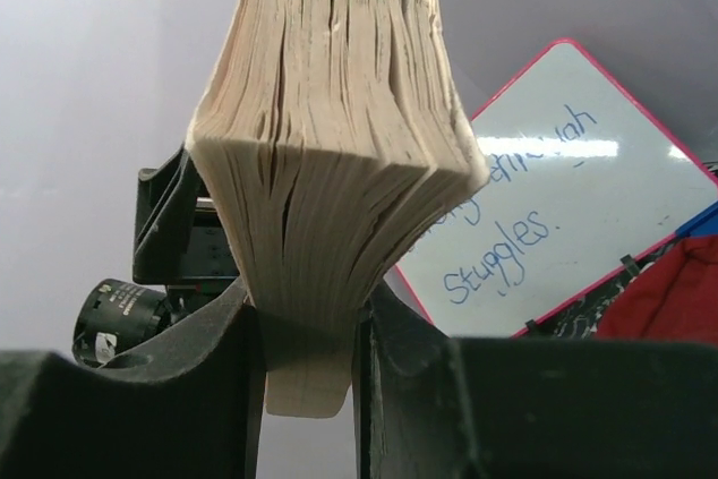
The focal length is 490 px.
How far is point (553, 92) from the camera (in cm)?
67.5
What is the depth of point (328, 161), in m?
0.07
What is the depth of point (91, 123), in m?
0.75
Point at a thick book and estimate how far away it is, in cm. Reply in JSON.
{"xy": [331, 144], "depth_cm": 7.4}
